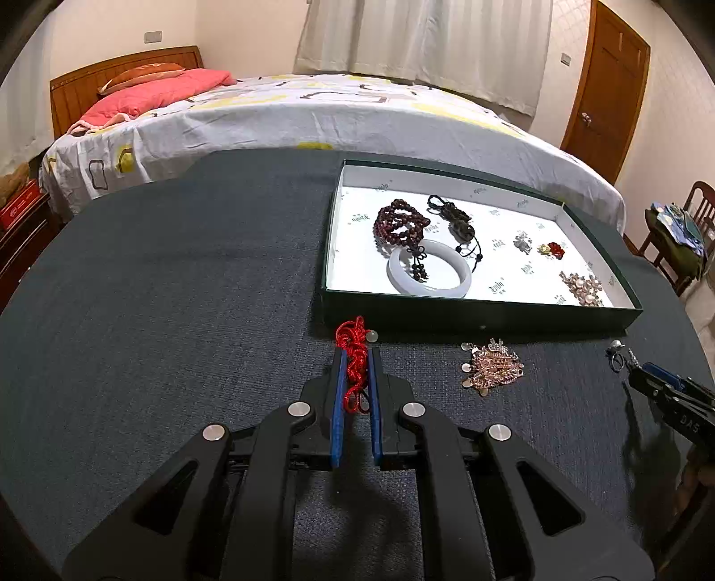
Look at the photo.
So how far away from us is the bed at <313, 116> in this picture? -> Approximately 46.5 centimeters.
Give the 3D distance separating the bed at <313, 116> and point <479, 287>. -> Around 46.2 centimeters, point to point.
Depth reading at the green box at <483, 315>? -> I'd say 16.4 centimeters.
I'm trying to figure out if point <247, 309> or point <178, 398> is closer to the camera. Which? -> Looks like point <178, 398>.
